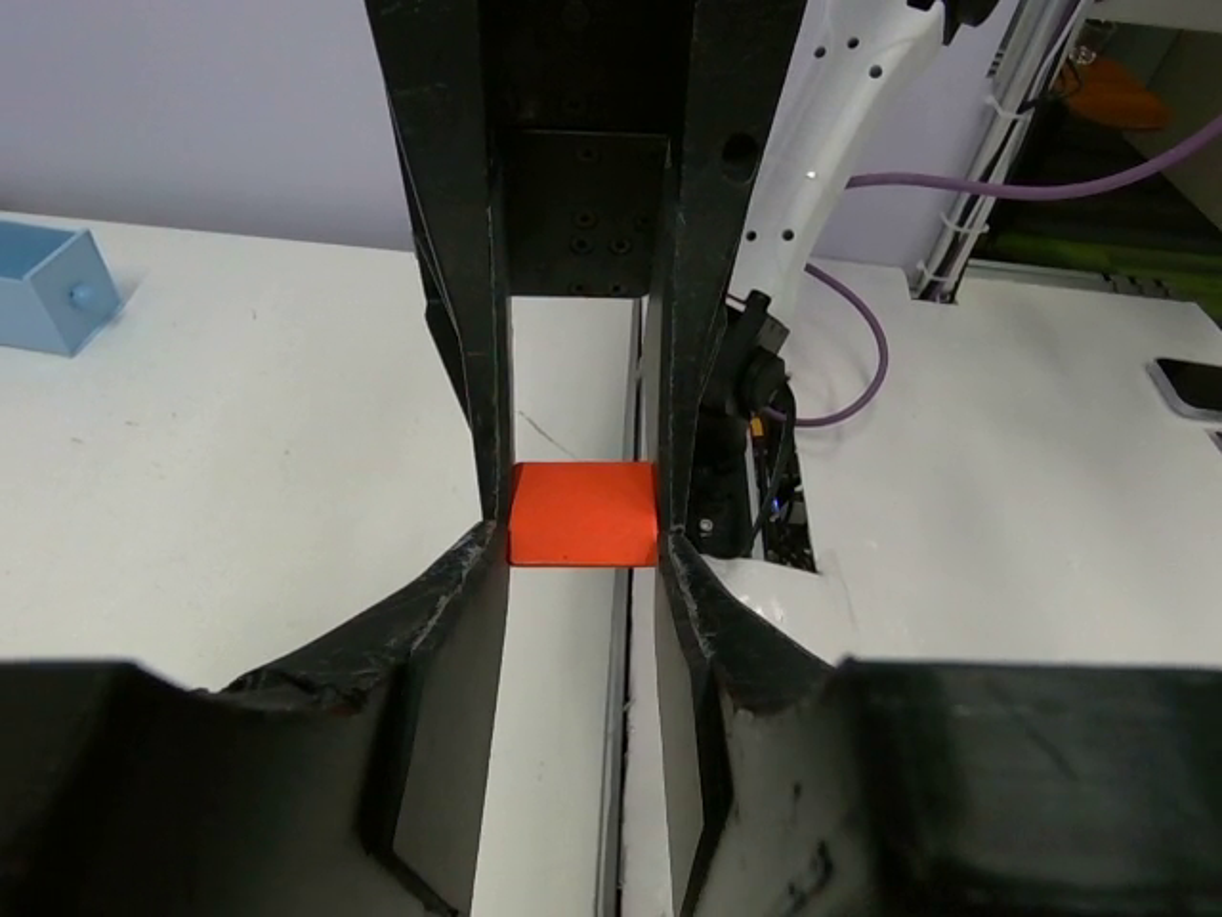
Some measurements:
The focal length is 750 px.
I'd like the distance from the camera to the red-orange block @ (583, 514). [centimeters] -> Approx. 15.3 centimeters.
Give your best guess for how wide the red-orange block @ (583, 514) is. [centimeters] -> Approx. 2.9 centimeters.
